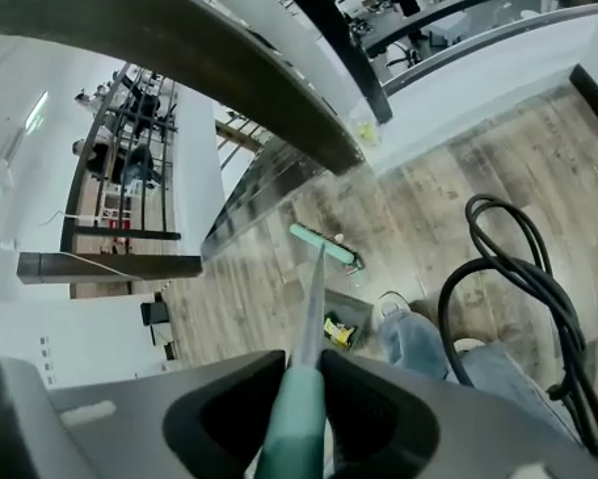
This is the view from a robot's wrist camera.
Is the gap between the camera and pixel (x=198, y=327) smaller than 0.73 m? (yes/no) No.
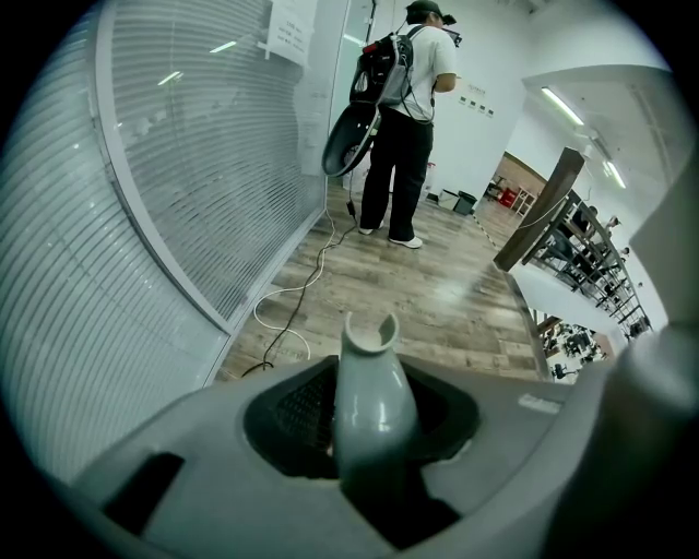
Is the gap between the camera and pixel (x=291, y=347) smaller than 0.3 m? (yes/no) No.
